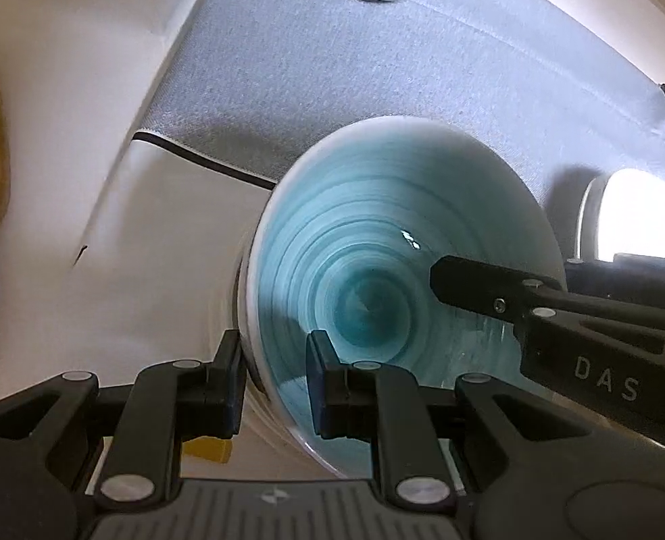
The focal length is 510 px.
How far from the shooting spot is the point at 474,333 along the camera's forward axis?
19.1 centimetres

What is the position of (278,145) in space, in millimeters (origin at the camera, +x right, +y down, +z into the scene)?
(-29, -69, 272)

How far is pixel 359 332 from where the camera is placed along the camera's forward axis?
0.200 metres

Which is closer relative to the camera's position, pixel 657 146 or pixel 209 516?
pixel 209 516

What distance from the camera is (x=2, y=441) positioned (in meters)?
0.062

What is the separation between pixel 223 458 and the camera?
21.5 centimetres

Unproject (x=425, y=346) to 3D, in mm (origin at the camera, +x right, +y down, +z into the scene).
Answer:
(38, 31, 200)

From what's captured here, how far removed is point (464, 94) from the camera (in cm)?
34.1

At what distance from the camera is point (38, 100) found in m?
0.228

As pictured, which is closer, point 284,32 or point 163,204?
point 163,204

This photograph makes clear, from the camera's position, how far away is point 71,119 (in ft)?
0.764

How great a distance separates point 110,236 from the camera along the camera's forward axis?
22.3cm

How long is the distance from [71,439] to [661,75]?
27.08 inches

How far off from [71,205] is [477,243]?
188 millimetres

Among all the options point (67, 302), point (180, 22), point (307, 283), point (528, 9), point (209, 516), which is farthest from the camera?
point (528, 9)

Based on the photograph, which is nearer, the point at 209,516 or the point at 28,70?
the point at 209,516

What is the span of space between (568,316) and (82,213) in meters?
0.214

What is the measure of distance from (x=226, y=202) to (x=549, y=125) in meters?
0.272

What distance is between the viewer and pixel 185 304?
0.230m

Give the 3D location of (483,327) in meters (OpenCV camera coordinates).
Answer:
(0.058, 0.023, 0.189)

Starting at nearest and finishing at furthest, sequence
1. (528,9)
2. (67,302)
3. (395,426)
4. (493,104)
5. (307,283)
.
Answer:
(395,426), (307,283), (67,302), (493,104), (528,9)

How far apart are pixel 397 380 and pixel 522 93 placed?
1.127ft

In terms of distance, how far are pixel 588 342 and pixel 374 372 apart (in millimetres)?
58
